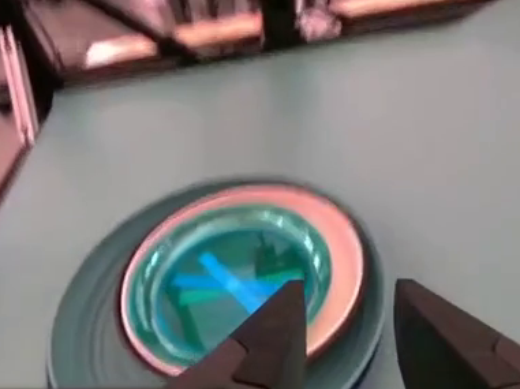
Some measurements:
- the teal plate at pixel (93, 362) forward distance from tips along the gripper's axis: 151 mm
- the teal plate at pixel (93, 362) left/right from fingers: 152 mm to the left
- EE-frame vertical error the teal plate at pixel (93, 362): 130 mm down
